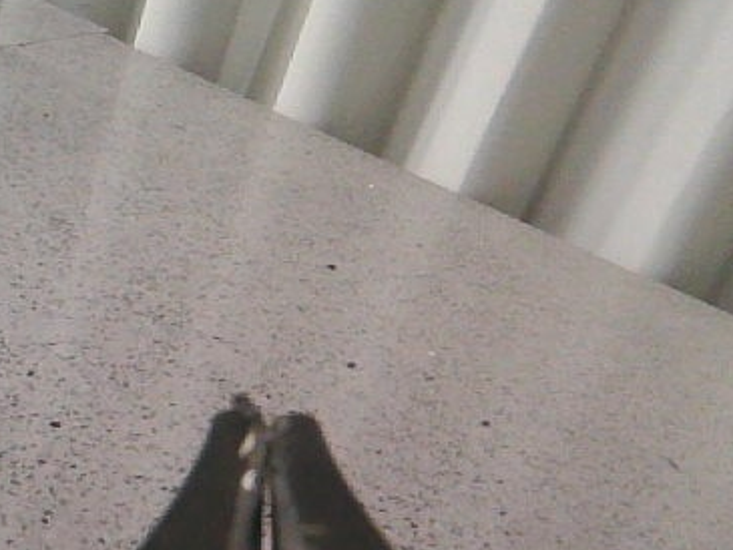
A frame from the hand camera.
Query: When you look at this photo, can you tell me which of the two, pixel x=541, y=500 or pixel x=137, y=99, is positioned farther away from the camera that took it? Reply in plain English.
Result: I'd go with pixel x=137, y=99.
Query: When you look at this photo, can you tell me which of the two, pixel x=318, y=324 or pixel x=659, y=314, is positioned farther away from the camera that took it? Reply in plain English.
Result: I'd go with pixel x=659, y=314.
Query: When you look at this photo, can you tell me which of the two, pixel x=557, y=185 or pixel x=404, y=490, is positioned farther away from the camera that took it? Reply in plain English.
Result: I'd go with pixel x=557, y=185.
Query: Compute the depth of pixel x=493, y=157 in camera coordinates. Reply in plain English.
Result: Maybe 67.2 centimetres.
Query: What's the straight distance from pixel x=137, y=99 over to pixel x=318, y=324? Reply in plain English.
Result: Roughly 25.1 centimetres in a straight line.
